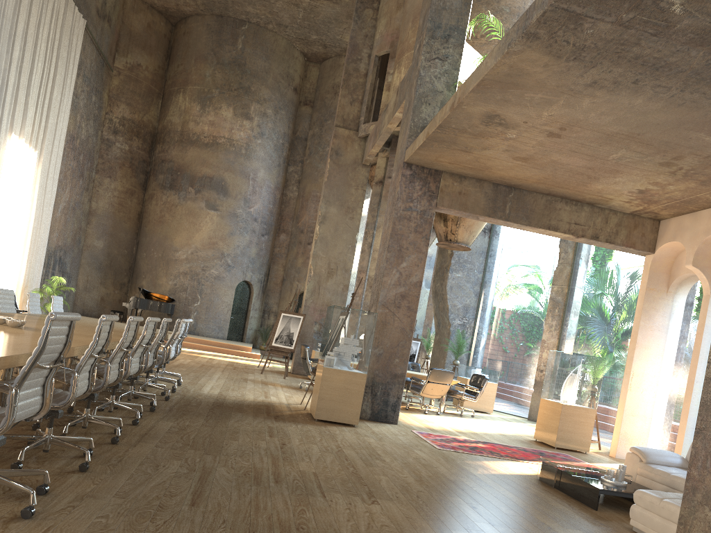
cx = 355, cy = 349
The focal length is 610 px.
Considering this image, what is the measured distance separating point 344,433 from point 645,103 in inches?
186

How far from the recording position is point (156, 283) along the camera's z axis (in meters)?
21.7

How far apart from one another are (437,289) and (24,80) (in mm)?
11145

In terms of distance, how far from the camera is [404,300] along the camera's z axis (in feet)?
29.8

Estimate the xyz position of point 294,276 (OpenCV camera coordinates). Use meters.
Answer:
(-2.31, -2.76, 23.24)

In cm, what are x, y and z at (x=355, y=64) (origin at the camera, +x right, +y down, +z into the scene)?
(1, -738, 1584)

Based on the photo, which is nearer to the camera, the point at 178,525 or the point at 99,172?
the point at 178,525

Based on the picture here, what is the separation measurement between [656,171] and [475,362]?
2183 cm

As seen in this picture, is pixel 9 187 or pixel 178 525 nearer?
pixel 178 525

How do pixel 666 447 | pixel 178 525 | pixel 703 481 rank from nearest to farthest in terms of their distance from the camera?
pixel 703 481, pixel 178 525, pixel 666 447

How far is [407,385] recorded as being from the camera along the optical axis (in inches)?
463

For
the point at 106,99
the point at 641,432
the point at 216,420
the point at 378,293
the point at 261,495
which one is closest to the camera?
the point at 261,495

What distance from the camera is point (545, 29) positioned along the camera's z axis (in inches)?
192

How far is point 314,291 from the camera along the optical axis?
622 inches

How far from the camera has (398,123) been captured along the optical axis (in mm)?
12544

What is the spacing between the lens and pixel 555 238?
19.8 meters

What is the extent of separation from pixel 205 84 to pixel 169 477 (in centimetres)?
2049

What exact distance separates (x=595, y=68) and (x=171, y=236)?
1847 centimetres

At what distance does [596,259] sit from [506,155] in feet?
101

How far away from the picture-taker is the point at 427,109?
902cm

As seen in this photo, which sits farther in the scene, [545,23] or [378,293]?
[378,293]

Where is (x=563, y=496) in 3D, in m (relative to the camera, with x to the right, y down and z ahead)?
(2.01, 1.43, 5.89)

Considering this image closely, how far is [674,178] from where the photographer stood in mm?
7687
